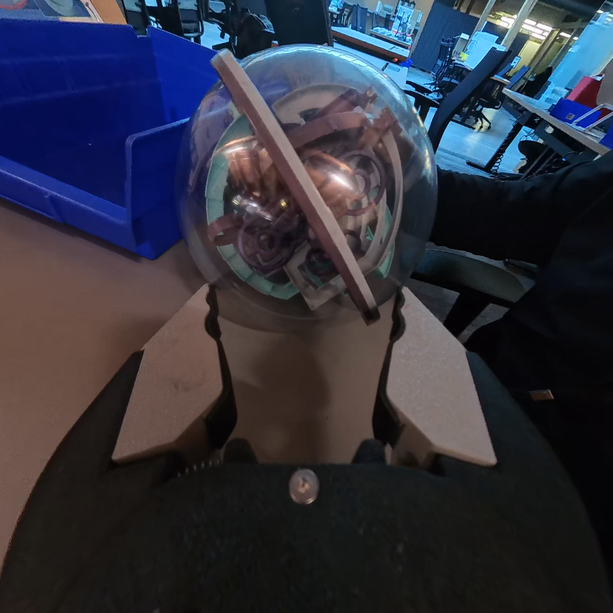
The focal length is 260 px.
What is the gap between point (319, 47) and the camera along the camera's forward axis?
113 millimetres

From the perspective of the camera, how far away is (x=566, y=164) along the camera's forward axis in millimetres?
1817

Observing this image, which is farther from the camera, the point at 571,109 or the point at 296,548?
the point at 571,109

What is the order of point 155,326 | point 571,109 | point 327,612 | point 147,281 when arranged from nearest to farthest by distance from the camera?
point 327,612 < point 155,326 < point 147,281 < point 571,109

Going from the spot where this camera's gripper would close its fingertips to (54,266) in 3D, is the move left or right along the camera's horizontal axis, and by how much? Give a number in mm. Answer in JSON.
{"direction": "left", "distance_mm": 196}

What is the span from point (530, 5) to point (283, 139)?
805.1 centimetres

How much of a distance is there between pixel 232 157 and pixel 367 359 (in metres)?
0.17

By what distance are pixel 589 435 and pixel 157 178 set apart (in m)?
0.39

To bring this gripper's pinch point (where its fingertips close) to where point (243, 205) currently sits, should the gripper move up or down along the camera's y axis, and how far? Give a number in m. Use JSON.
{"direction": "up", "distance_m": 0.027}

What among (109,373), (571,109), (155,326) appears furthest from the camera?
(571,109)

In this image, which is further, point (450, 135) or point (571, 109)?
point (450, 135)

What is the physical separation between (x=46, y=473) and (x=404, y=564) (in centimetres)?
7.3

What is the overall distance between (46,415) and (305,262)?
0.544 ft

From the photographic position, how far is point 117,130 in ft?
1.11

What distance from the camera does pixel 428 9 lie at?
4.95 m

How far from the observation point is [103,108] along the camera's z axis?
0.31 m

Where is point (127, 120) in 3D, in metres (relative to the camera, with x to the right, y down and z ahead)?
(-0.240, -0.249, 0.345)

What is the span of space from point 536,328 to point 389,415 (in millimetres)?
293

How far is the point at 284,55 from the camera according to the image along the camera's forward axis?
0.11 m

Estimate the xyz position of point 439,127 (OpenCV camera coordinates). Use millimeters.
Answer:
(881, -1189, 1708)

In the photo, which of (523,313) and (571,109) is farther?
(571,109)

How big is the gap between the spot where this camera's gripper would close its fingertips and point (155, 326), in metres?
0.12

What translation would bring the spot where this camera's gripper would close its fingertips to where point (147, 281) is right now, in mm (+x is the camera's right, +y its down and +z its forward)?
(-130, -6, 59)

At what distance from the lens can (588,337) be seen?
8.89 inches

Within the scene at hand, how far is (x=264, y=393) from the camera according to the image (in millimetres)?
176

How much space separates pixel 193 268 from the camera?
0.23 m

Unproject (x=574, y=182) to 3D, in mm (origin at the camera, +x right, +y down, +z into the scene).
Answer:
(301, -139, 289)
